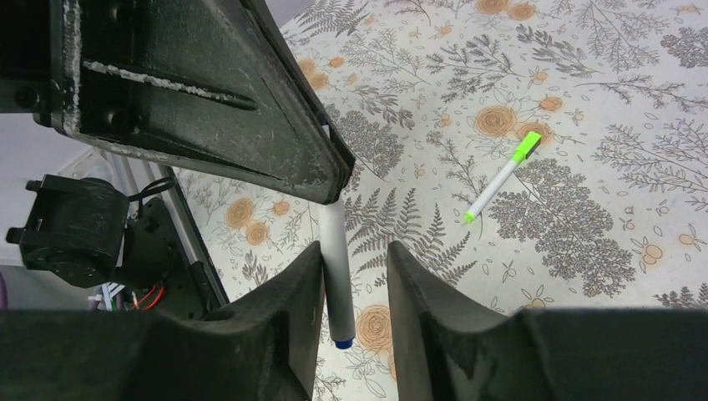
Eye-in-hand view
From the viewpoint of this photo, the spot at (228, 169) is 4.5 in away.
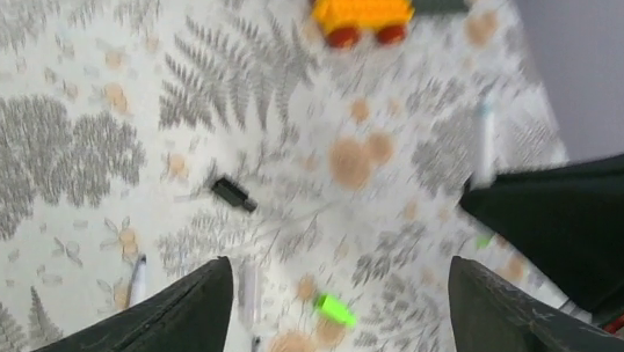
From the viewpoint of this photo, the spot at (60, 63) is 12.9 in away.
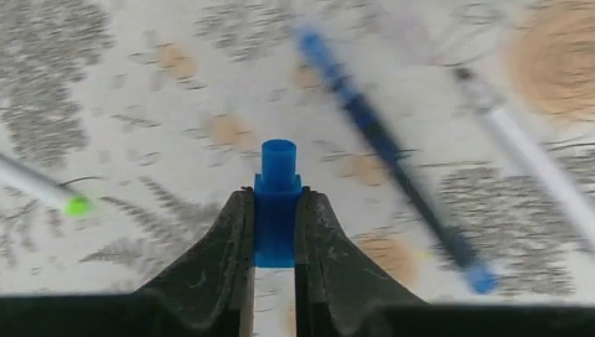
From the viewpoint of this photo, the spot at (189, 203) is 9.2 in away.
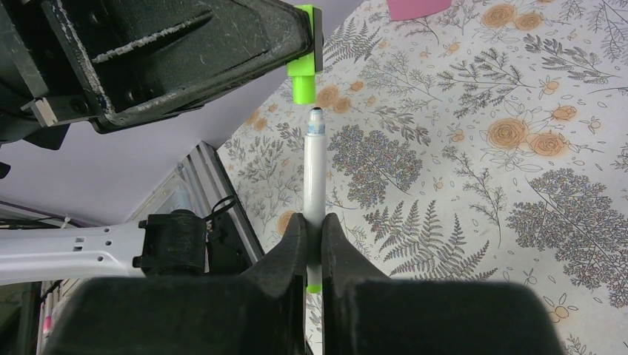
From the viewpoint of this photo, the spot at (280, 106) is 23.3 in away.
